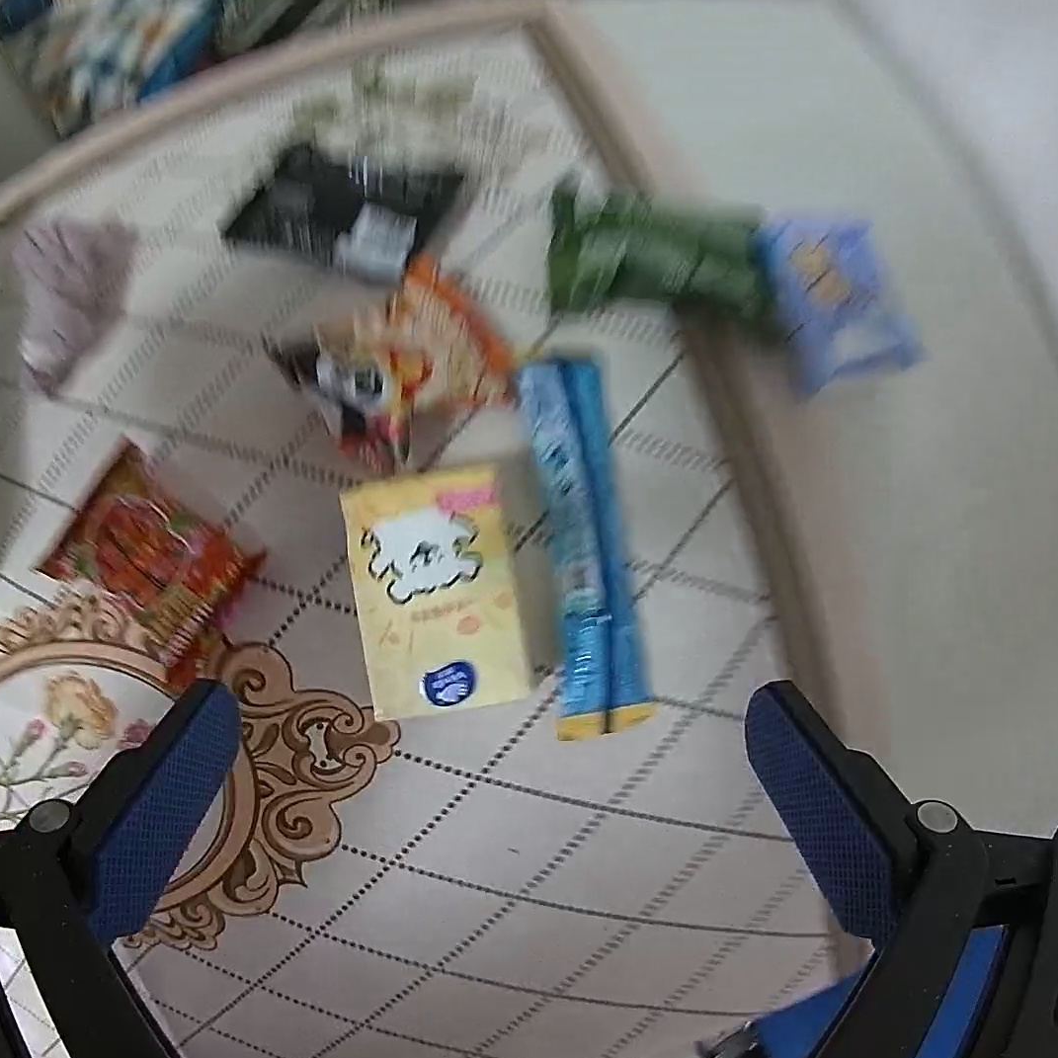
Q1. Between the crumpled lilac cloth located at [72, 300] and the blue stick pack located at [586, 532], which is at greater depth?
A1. the crumpled lilac cloth

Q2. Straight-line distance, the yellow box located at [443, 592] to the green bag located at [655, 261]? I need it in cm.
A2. about 17 cm

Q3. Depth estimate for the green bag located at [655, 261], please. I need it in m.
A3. about 0.25 m

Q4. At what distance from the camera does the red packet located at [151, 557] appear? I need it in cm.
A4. about 25 cm

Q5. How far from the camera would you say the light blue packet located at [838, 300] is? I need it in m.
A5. about 0.26 m

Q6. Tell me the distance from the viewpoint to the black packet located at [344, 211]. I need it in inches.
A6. about 11 in

